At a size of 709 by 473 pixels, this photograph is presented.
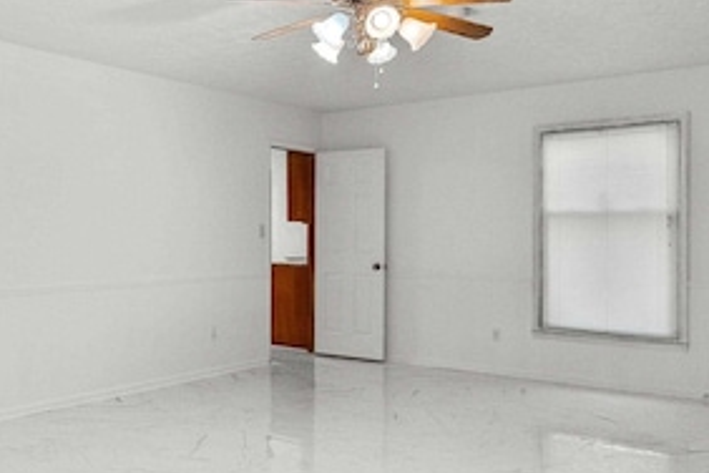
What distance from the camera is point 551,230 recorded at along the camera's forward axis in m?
6.88

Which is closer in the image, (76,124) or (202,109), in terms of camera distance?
(76,124)

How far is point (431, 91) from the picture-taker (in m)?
6.99

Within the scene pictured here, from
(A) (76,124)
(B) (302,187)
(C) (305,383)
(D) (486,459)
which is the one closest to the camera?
(D) (486,459)

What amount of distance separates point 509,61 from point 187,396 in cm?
334

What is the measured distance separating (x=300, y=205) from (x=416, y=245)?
157 cm

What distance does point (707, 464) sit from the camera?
4.53 metres

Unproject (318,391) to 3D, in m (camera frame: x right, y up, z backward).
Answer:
(-0.30, -1.20, -6.16)

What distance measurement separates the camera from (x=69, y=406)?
5.28m

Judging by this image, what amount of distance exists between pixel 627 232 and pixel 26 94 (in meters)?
4.62

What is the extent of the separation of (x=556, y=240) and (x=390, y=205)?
1.56 meters

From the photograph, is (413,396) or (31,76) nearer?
(31,76)

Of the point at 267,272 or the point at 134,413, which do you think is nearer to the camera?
the point at 134,413

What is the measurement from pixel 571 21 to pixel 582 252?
7.92 ft

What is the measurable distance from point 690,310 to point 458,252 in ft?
6.12

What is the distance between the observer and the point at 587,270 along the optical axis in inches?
266

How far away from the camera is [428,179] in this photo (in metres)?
7.43

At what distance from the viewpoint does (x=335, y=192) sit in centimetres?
782

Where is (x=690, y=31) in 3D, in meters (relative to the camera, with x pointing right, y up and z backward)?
(1.99, 1.24, -5.25)

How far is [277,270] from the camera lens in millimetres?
8590

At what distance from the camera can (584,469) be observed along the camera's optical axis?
4331 mm

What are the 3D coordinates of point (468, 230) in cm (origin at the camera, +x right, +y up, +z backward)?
(96, 5, -725)

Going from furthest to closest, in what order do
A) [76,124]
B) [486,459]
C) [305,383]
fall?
[305,383] > [76,124] > [486,459]
